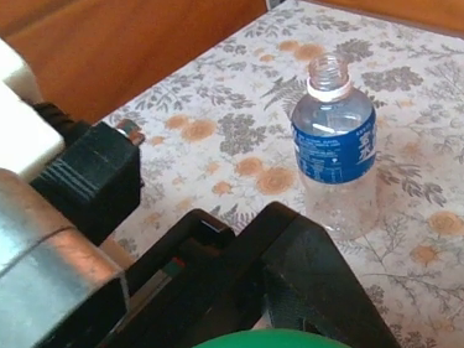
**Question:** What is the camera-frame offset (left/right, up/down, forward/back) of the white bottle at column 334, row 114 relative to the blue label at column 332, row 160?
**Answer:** 0.0 inches to the right, 1.2 inches up and 0.5 inches back.

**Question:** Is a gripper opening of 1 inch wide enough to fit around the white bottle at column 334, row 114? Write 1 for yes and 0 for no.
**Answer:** 0

